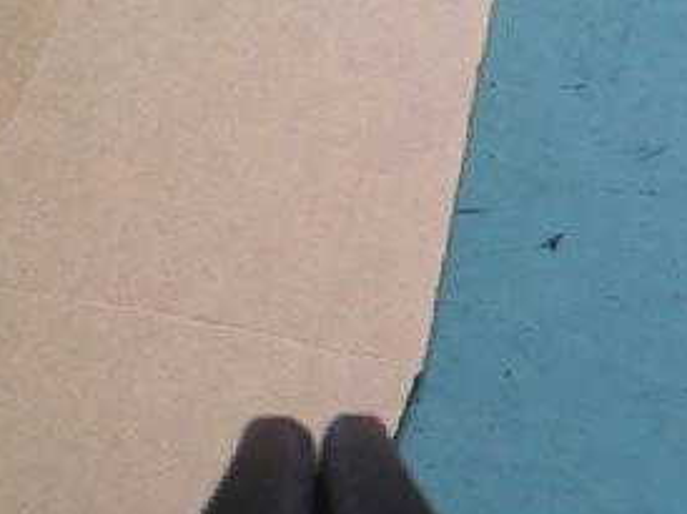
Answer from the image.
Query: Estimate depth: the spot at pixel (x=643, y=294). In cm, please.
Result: 26.3 cm
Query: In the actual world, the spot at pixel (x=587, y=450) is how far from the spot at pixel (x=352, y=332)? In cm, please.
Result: 5.2 cm
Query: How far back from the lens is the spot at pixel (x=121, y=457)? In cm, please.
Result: 24.4 cm
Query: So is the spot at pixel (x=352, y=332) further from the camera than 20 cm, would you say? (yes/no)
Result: Yes
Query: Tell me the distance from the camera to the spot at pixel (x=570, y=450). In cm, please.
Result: 24.7 cm
